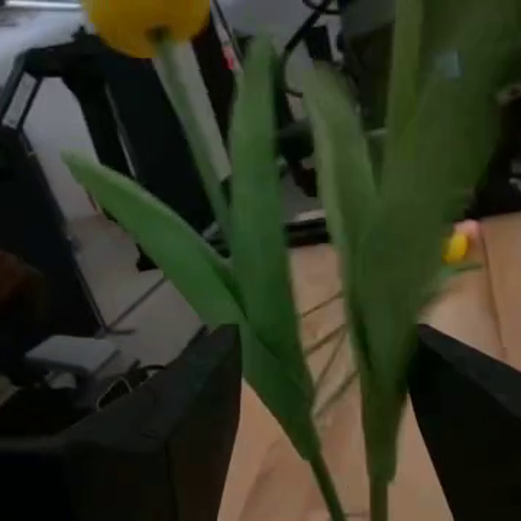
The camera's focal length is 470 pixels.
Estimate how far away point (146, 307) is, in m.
2.96
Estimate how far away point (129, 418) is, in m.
0.06
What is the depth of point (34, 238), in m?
2.49
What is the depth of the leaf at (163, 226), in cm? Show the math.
Physical size ≈ 1.3 cm
Endpoints: (142, 246), (176, 215)
Size in pixels = √((176 − 142)² + (246 − 215)²) = 46 px
Depth = focal length × physical size ÷ size in pixels = 470 × 1.3 ÷ 46 = 13.3 cm
